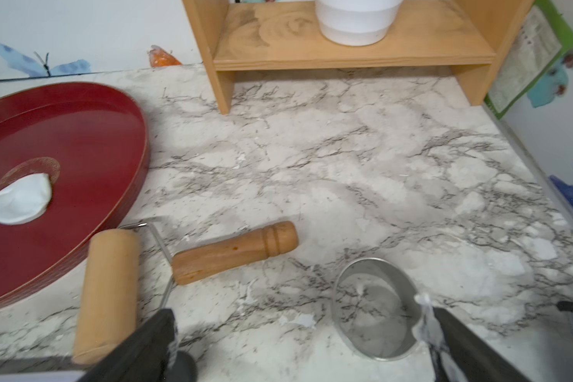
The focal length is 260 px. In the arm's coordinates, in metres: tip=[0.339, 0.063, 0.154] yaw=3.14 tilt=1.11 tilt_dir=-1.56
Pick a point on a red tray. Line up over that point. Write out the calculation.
Red tray: pixel (70, 130)
Going straight down, the gripper lands at: (299, 360)
Offset right in the image ≈ -0.318 m
Offset up in the image ≈ 0.245 m
Image right, in the arm's axes = (cos(yaw), sin(yaw)) = (cos(3.14), sin(3.14)) = (-1.000, 0.002)
Image up, in the arm's axes = (-sin(yaw), cos(yaw)) = (-0.002, -1.000)
Move = offset right × image right + offset up × image up = -0.318 × (-1.000, 0.002) + 0.245 × (-0.002, -1.000) = (0.318, -0.246) m
New position = tip + move = (0.339, 0.063) + (0.318, -0.246) = (0.657, -0.183) m
Distance to move = √(0.318² + (-0.246)²) = 0.402 m
Lined up before moving (within 0.02 m)? 0.402 ≥ 0.02, so no
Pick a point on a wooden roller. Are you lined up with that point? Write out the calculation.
Wooden roller: pixel (108, 312)
Going straight down, the gripper lands at: (299, 360)
Offset right in the image ≈ -0.149 m
Offset up in the image ≈ 0.025 m
Image right, in the arm's axes = (cos(yaw), sin(yaw)) = (cos(3.14), sin(3.14)) = (-1.000, 0.002)
Image up, in the arm's axes = (-sin(yaw), cos(yaw)) = (-0.002, -1.000)
Move = offset right × image right + offset up × image up = -0.149 × (-1.000, 0.002) + 0.025 × (-0.002, -1.000) = (0.149, -0.025) m
New position = tip + move = (0.339, 0.063) + (0.149, -0.025) = (0.488, 0.038) m
Distance to move = √(0.149² + (-0.025)²) = 0.151 m
Lined up (within 0.02 m)? 0.151 ≥ 0.02, so no
